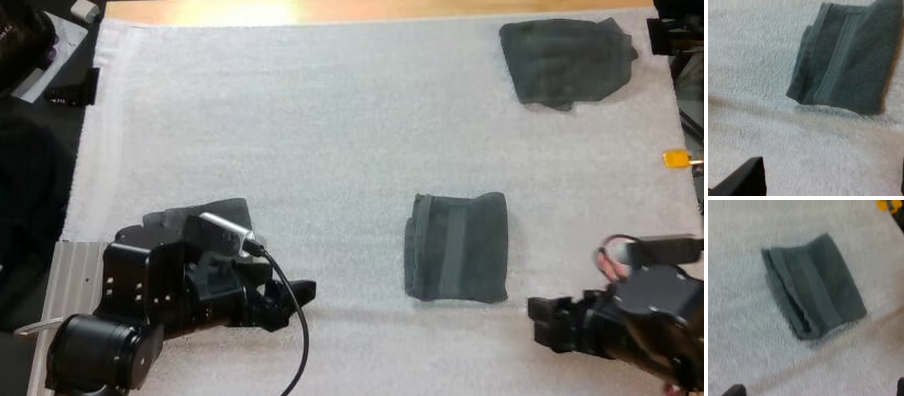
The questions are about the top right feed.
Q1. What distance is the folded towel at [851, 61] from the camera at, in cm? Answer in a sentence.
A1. Measured from the camera, the folded towel at [851, 61] is 36.0 cm away.

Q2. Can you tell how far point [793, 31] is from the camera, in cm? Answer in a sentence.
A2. Point [793, 31] sits 41.8 cm from the camera.

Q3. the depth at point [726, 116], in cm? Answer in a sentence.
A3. The range from the camera to point [726, 116] is 44.9 cm.

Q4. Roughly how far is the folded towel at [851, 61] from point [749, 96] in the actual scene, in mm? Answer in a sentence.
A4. The distance of the folded towel at [851, 61] from point [749, 96] is about 188 mm.

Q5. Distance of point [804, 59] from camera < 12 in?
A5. No.

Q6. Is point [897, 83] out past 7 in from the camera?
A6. Yes.

